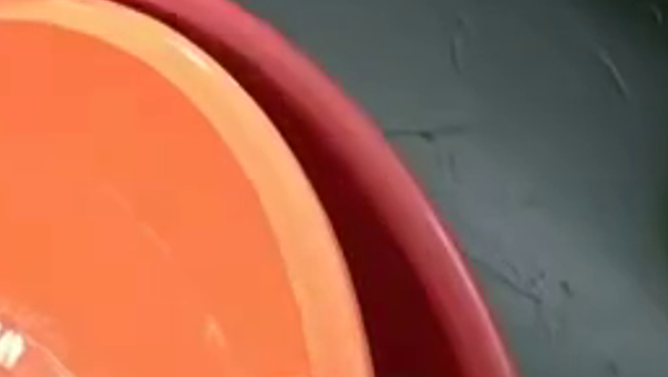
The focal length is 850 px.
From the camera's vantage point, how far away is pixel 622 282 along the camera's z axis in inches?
7.56

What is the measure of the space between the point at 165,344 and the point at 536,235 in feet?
0.298

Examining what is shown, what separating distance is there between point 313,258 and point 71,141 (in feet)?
0.228

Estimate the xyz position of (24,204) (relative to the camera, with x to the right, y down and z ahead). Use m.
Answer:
(-0.063, 0.003, 0.165)

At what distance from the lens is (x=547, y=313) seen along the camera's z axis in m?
0.192

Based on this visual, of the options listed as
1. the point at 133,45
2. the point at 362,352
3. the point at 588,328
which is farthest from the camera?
the point at 588,328

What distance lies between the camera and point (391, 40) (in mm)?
228

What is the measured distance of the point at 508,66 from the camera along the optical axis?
21.8 cm

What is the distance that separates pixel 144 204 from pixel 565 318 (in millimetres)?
97

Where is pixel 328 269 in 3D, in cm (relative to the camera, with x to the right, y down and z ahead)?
(-0.1, 1.0, 10.3)

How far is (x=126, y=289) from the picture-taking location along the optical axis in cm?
16.0

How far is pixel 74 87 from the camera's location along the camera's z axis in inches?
5.76

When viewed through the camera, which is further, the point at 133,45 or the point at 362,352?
the point at 133,45

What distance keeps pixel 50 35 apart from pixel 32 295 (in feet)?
0.189

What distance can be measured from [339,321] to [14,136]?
9.1 cm

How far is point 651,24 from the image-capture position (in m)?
0.217

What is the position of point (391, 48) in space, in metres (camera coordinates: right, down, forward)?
(0.014, -0.036, 0.227)

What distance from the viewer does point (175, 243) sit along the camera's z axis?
15.0 cm

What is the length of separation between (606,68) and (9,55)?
0.452 ft

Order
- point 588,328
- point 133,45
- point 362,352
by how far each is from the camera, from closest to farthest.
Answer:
1. point 362,352
2. point 133,45
3. point 588,328

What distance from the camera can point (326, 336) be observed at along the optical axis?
0.325 ft

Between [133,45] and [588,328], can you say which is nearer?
[133,45]
